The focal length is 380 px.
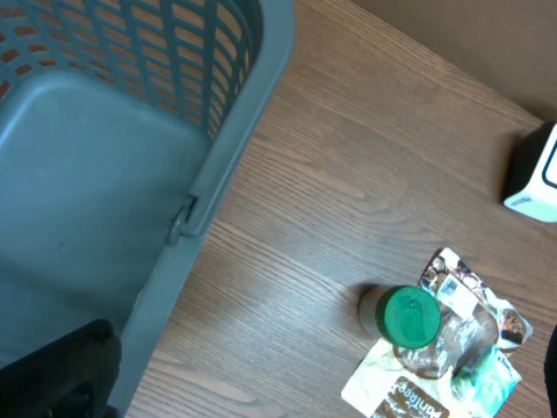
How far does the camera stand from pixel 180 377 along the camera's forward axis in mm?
432

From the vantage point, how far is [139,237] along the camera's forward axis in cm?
44.0

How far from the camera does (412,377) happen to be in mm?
442

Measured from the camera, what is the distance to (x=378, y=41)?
1.785 feet

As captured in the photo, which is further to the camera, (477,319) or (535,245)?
(535,245)

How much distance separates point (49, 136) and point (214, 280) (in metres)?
0.248

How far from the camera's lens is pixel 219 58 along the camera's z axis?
33.7cm

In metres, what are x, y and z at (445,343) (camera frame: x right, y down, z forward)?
(0.204, 0.164, 0.443)

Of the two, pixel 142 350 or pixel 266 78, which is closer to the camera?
pixel 142 350

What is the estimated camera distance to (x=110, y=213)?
0.441m

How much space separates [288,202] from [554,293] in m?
0.405

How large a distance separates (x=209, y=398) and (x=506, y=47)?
596mm

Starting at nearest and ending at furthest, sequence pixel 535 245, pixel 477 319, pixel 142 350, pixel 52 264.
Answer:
pixel 142 350 → pixel 52 264 → pixel 477 319 → pixel 535 245

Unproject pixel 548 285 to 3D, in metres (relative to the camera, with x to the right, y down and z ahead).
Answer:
(0.388, 0.109, 0.508)

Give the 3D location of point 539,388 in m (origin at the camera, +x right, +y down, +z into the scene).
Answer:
(0.354, 0.244, 0.479)

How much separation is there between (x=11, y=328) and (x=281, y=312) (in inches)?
11.08

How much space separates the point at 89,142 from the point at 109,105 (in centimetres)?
5.0

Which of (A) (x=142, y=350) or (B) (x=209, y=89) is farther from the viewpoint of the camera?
(B) (x=209, y=89)

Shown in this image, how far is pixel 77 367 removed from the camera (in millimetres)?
81

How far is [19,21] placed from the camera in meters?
0.375

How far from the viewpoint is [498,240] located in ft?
1.674

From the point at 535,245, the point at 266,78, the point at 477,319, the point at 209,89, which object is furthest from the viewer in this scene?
the point at 535,245

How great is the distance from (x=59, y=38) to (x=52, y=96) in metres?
0.083
